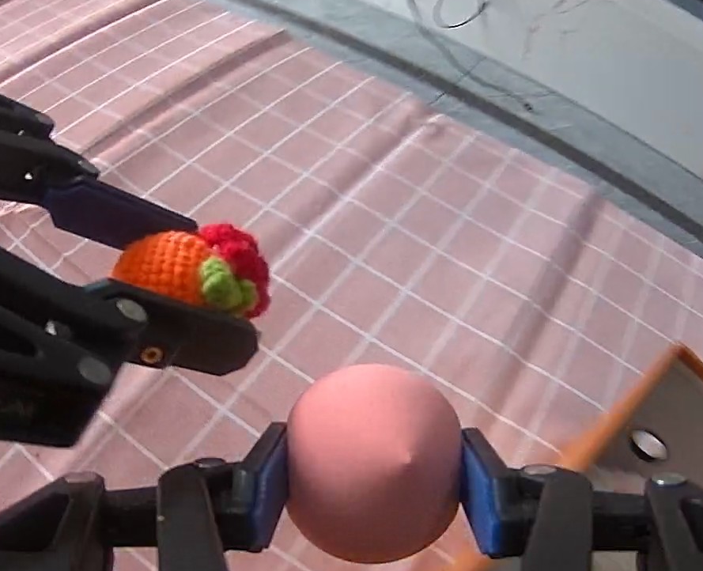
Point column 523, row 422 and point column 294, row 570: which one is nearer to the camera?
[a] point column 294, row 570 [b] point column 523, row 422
a

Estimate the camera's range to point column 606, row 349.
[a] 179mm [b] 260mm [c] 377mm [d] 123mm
c

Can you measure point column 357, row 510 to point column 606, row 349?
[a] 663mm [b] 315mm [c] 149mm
b

